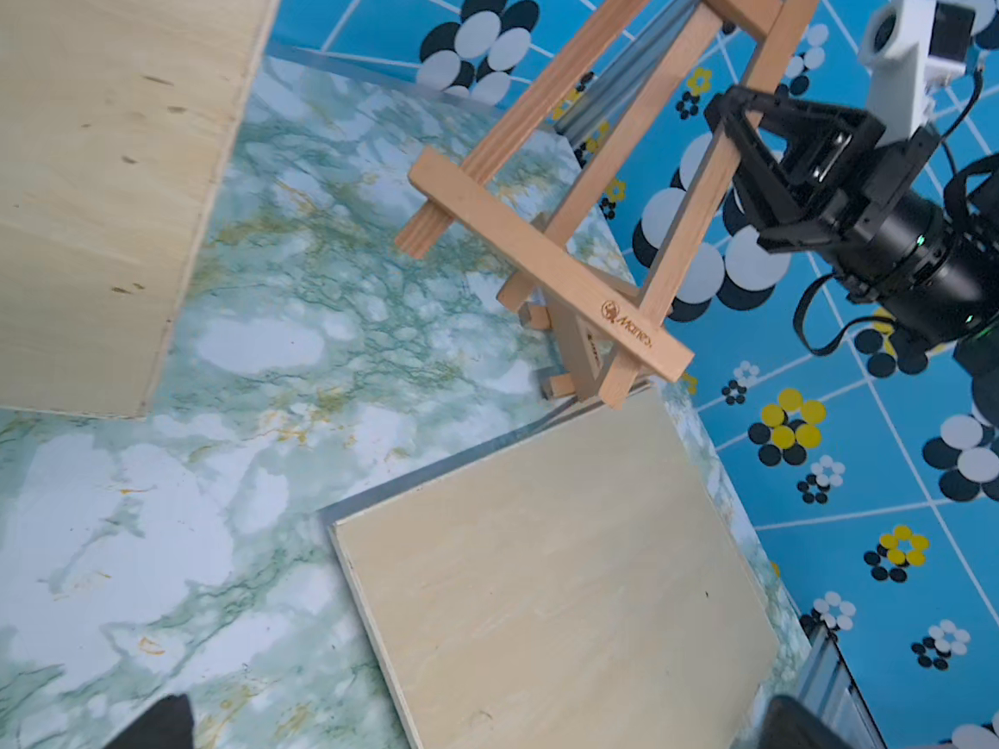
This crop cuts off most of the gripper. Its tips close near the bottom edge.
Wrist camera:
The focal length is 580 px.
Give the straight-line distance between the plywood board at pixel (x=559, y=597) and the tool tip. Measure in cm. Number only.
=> 39.2
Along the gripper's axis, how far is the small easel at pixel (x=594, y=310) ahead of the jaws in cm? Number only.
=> 25.8
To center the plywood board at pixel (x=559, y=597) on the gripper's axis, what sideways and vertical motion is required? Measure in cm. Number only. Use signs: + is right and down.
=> (7.8, 25.5)
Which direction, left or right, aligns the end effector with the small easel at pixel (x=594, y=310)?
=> right
